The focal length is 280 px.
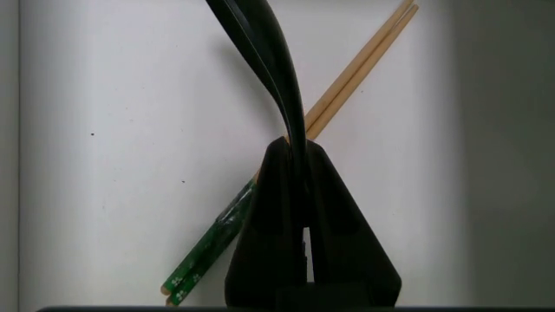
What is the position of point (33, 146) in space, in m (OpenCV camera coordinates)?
(-0.122, -0.005, 0.143)

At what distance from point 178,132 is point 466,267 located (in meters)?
0.188

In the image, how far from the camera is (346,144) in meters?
0.164

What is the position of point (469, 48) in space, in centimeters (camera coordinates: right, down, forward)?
(12.4, -6.8, 17.7)

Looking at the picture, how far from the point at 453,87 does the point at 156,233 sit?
7.65 inches

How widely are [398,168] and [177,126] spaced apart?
129 millimetres

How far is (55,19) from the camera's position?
0.147 meters

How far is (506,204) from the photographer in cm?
17.5

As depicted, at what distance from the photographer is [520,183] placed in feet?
0.579

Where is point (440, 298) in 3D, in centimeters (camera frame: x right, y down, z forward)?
(9.9, 8.5, 16.7)

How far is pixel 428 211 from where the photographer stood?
16.9 cm

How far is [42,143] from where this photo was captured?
0.472ft

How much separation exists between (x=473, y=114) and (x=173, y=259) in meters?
0.197

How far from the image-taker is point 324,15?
16.8 cm

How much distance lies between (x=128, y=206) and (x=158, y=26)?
99mm

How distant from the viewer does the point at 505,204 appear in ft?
0.573

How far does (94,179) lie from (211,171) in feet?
0.197

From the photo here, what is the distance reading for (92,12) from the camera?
15.0 cm
